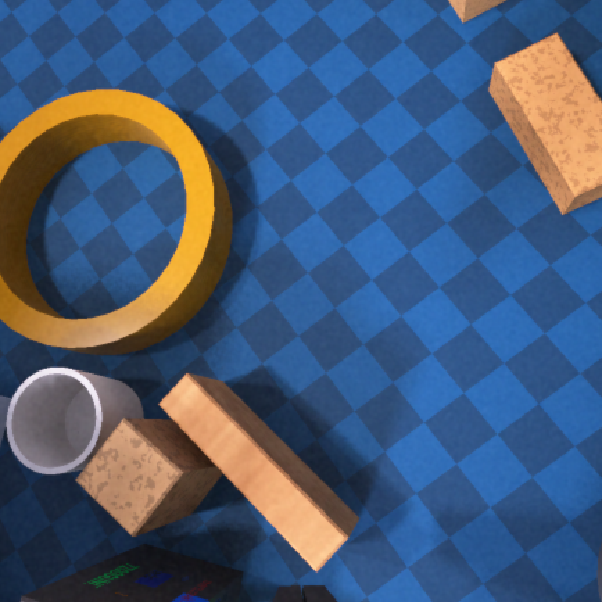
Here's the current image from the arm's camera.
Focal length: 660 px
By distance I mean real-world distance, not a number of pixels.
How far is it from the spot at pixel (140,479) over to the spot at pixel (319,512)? 0.050 m
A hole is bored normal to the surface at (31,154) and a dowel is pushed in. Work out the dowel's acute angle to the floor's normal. 90 degrees
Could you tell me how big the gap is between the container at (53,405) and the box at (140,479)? 0.007 m
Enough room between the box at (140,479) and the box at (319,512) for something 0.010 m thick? No
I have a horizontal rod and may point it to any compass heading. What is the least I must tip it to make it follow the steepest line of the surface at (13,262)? 90 degrees
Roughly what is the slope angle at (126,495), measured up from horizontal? 0 degrees
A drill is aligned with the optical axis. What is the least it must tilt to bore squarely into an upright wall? 76 degrees
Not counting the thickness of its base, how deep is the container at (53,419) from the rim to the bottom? 0.032 m
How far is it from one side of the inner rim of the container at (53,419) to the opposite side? 0.029 m
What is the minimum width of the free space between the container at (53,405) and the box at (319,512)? 0.020 m
